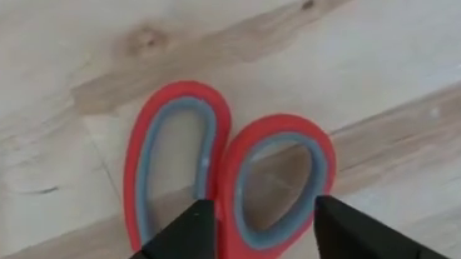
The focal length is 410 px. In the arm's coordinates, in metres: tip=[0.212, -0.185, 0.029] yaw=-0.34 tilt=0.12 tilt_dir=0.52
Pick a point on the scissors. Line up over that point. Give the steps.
Scissors: pixel (228, 180)
Where the gripper would land: (248, 174)
Offset right in the image ≈ -0.007 m
Offset up in the image ≈ -0.001 m
Image right, in the arm's axes = (cos(yaw), sin(yaw)) = (cos(-0.34), sin(-0.34)) = (0.943, -0.333)
Image up, in the arm's axes = (-sin(yaw), cos(yaw)) = (0.333, 0.943)
Move = offset right × image right + offset up × image up = -0.007 × (0.943, -0.333) + (-0.001) × (0.333, 0.943) = (-0.007, 0.001) m
New position = tip + move = (0.212, -0.185) + (-0.007, 0.001) = (0.205, -0.184) m
Distance to move = √((-0.007)² + 0.001²) = 0.007 m
Lined up before moving (within 0.02 m)? 0.007 < 0.02, so yes
